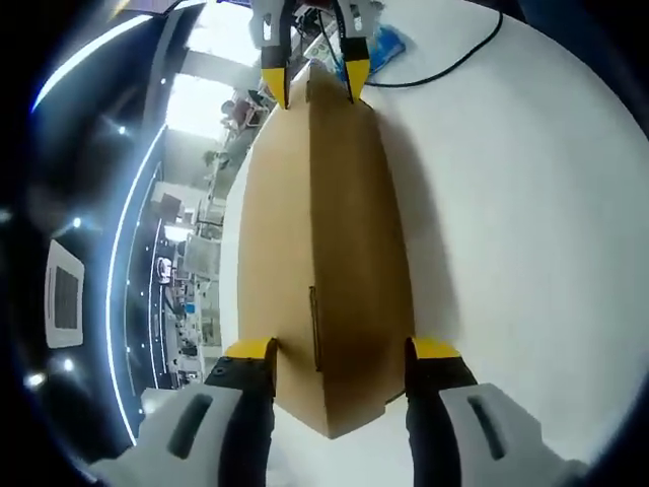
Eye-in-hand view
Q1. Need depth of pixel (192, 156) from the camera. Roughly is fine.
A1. 411 centimetres.

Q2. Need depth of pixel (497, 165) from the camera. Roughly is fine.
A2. 11 centimetres.

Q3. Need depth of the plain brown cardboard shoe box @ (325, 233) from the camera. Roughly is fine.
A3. 12 centimetres.

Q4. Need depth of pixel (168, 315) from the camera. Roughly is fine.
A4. 397 centimetres.

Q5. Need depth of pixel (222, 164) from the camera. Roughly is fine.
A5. 307 centimetres.

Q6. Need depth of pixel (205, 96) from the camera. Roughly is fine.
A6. 307 centimetres.

